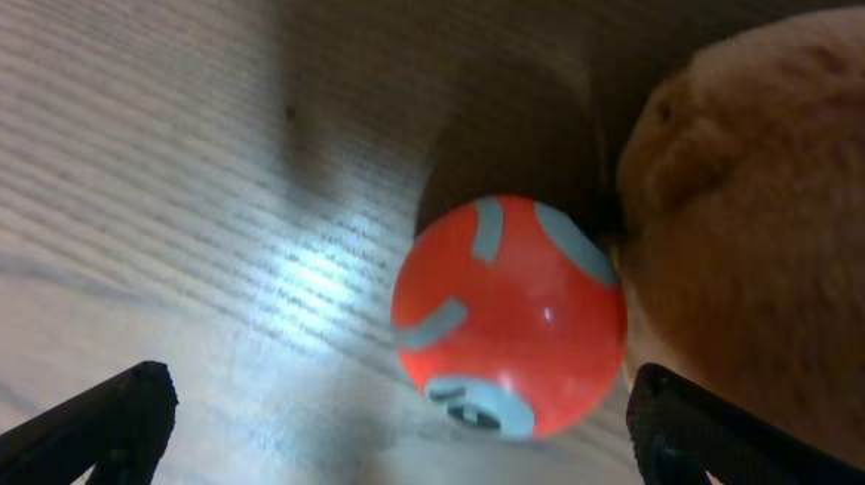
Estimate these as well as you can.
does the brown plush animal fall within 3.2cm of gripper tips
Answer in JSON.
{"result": false}

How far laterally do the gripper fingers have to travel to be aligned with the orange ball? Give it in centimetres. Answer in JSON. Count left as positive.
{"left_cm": -2.5}

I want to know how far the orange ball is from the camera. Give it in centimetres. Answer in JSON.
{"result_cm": 10.2}

